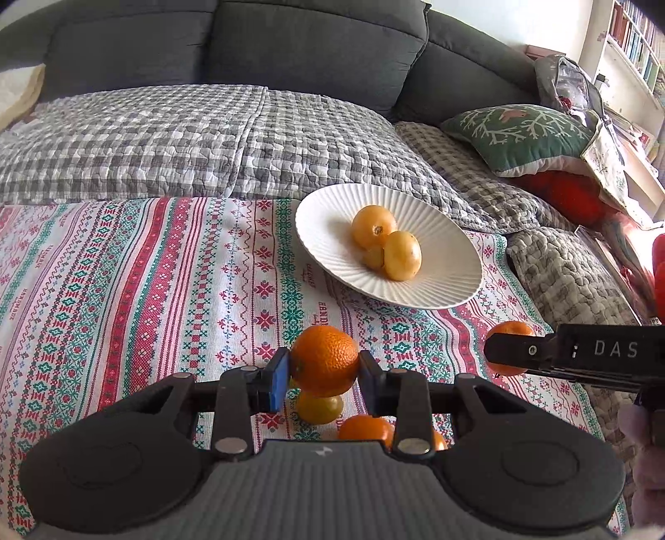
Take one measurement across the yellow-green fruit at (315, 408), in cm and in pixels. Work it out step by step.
Real size: about 3.2 cm
Edge pixels: (295, 406), (342, 412)
Size in the image = sqrt((342 - 295)^2 + (412 - 406)^2) = 47 px
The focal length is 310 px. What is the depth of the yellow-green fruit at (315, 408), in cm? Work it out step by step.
Depth = focal length * real size / size in the image = 310 * 3.2 / 47 = 21.1 cm
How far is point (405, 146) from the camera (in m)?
0.538
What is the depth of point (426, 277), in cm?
32.2
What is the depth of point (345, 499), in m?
0.046
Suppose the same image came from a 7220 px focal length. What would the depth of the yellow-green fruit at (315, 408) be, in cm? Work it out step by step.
Depth = focal length * real size / size in the image = 7220 * 3.2 / 47 = 491.6 cm
